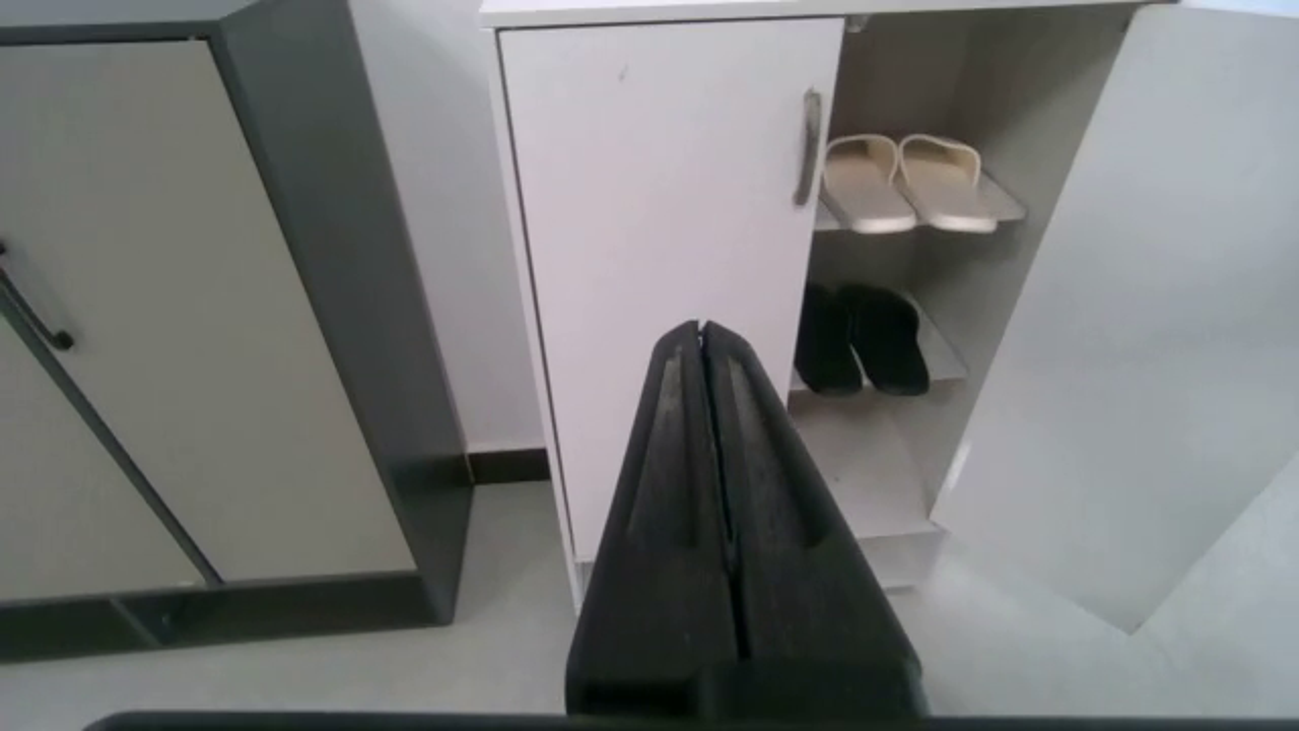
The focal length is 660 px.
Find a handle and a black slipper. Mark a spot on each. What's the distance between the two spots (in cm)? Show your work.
Handle: pixel (55, 338), depth ≈ 54.4 cm
Black slipper: pixel (885, 321), depth ≈ 78.3 cm
Difference in the image plane ≈ 77.4 cm
Depth difference = 78.3 − 54.4 = 23.9 cm
Straight-line distance = √(difference in the image plane² + depth difference²) = √(77.4² + 23.9²) = 81.0 cm
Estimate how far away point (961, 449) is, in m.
0.757
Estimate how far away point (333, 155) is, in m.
0.593
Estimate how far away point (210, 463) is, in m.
0.653
